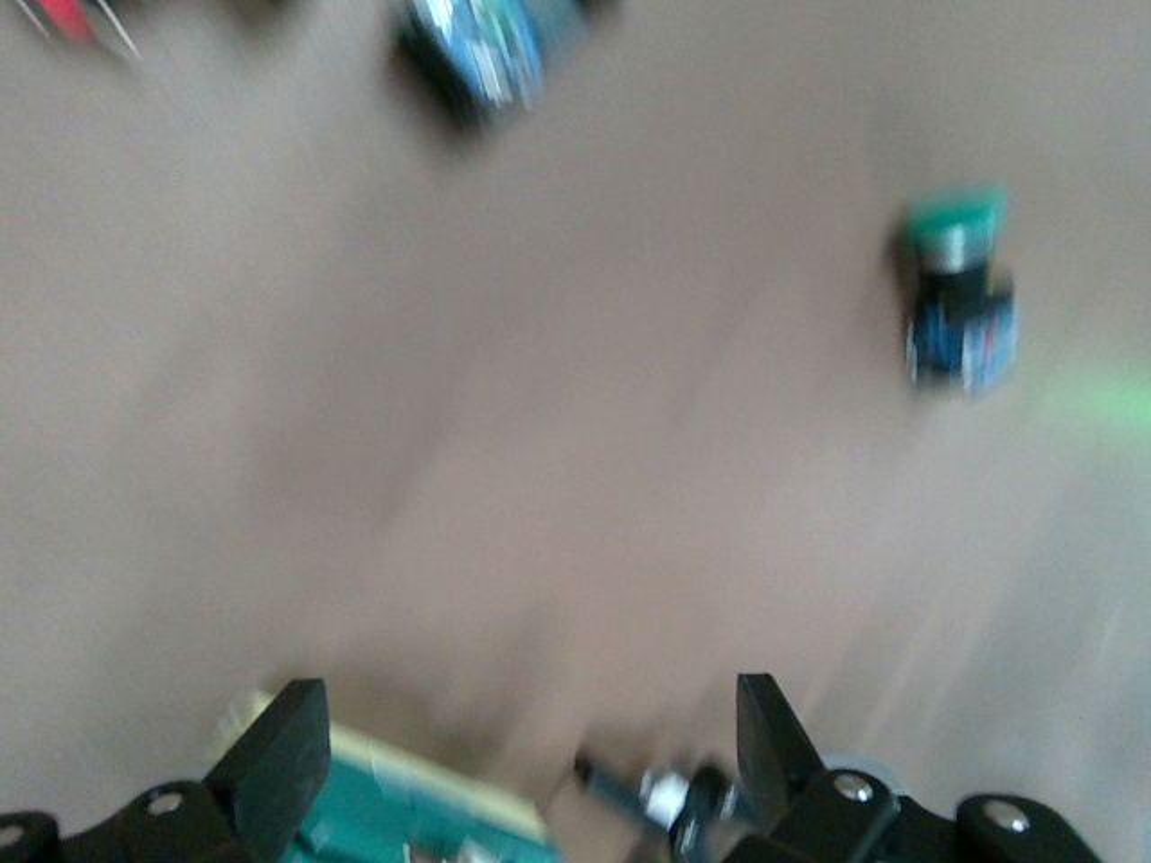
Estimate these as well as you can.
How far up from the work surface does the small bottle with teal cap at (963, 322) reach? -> 0.031 m
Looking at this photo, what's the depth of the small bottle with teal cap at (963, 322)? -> 0.290 m
